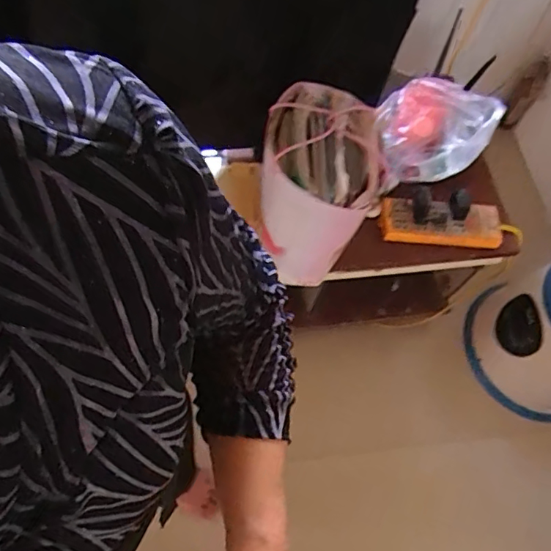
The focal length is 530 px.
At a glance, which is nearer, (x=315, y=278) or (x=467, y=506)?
(x=315, y=278)

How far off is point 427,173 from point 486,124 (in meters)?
0.146

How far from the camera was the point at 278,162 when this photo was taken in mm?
842

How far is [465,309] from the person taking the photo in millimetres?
1496

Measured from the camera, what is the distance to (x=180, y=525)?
121.2 cm

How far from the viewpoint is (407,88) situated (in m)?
1.135

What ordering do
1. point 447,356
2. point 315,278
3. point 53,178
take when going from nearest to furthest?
point 53,178 → point 315,278 → point 447,356

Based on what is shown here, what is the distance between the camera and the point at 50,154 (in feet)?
0.645

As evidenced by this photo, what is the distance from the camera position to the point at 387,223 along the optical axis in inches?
42.56

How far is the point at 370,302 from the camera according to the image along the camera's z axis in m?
1.399

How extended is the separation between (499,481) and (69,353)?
4.666ft

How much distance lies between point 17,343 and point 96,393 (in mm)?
56

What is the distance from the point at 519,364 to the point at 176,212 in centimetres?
138.4

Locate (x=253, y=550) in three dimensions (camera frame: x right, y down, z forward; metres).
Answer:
(-0.015, 0.180, 0.344)

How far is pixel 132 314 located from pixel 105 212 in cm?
5.5

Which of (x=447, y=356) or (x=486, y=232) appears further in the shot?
(x=447, y=356)

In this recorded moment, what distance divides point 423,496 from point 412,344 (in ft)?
1.344

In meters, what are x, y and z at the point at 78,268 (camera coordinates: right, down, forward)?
(-0.083, -0.003, 0.221)

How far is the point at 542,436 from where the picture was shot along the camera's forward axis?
4.775 ft

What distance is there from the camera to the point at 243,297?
0.370 m

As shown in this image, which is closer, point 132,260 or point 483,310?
point 132,260

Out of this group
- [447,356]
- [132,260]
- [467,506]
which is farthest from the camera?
[447,356]

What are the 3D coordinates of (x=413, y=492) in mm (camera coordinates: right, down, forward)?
(364, 573, 1390)
